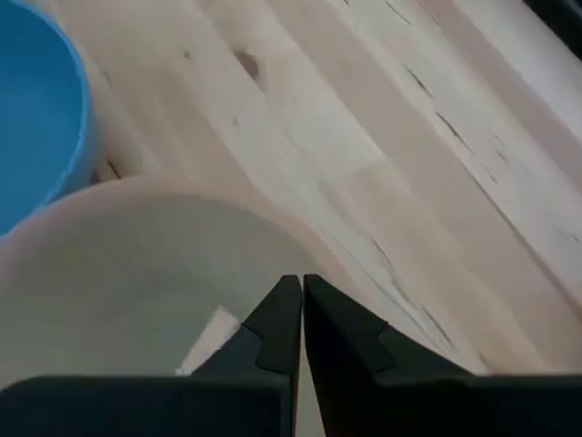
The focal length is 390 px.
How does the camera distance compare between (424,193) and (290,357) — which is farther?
(424,193)

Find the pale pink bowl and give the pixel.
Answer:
[115, 305]

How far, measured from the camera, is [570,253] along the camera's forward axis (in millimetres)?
275

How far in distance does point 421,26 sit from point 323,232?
185mm

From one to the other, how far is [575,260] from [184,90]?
286 mm

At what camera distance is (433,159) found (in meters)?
0.280

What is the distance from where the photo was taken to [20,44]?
0.686ft

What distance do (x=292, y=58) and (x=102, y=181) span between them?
159mm

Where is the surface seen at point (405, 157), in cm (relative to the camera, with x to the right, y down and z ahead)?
(7.8, -4.2, 27.8)

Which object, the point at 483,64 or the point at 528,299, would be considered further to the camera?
the point at 483,64

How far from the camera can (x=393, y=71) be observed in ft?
0.971

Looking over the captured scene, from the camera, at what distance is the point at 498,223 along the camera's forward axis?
10.76 inches

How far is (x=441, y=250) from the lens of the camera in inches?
10.33

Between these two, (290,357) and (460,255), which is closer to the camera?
(290,357)

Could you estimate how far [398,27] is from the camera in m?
0.307

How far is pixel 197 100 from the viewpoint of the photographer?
268 mm

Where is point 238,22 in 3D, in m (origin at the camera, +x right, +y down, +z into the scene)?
(-0.040, -0.145, 0.290)

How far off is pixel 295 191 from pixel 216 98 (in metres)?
0.085
